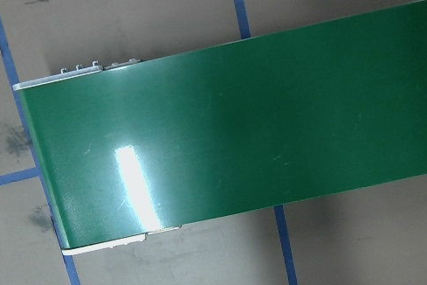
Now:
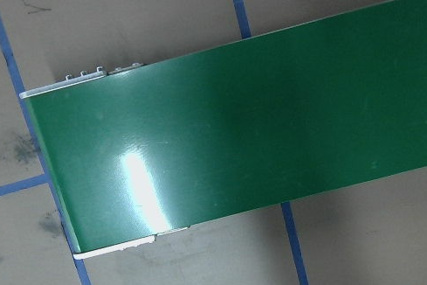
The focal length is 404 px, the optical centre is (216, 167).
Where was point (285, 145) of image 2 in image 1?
[280, 148]
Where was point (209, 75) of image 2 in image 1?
[206, 74]
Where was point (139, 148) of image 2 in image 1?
[134, 144]
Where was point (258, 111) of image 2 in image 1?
[254, 112]
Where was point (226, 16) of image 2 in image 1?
[226, 15]
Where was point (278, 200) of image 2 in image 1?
[274, 203]
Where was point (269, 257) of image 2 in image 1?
[260, 259]
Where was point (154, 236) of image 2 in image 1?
[144, 234]
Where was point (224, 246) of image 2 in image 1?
[215, 247]
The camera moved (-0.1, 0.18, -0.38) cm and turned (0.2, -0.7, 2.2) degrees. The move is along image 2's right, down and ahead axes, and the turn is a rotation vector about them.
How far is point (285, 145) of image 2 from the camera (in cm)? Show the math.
In image 1: (280, 148)
Lens distortion: small
Corrected for the turn = (280, 148) rotated by (-0.2, 0.7, -2.2) degrees = (284, 147)
Disparity in y = 147 - 145 = 2 px, too small to triangulate
Estimated depth ≈ 36.8 cm
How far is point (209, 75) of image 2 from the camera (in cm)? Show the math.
In image 1: (206, 74)
Lens distortion: small
Corrected for the turn = (206, 74) rotated by (-0.2, 0.7, -2.2) degrees = (207, 76)
Disparity in x = 207 - 209 = -2 px, too small to triangulate
Estimated depth ≈ 35.8 cm
